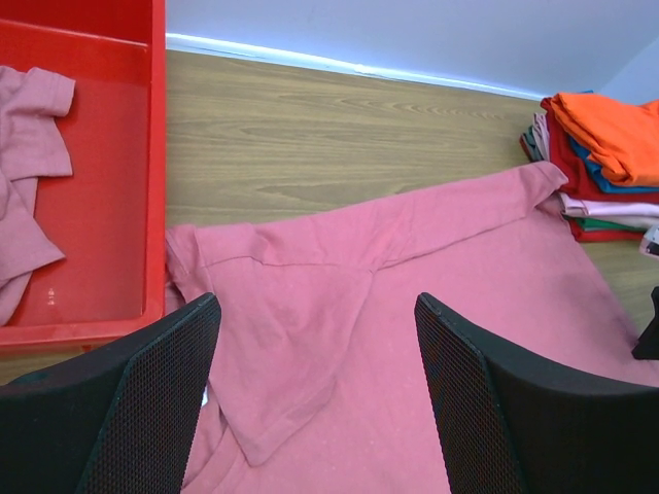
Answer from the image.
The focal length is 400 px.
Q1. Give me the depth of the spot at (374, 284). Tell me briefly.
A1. Looks like 45.9 cm.

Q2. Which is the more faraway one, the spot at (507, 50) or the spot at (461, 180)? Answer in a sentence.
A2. The spot at (507, 50) is further.

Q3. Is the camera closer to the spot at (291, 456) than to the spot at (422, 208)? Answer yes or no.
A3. Yes.

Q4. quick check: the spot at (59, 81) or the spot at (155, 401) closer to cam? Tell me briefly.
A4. Looks like the spot at (155, 401).

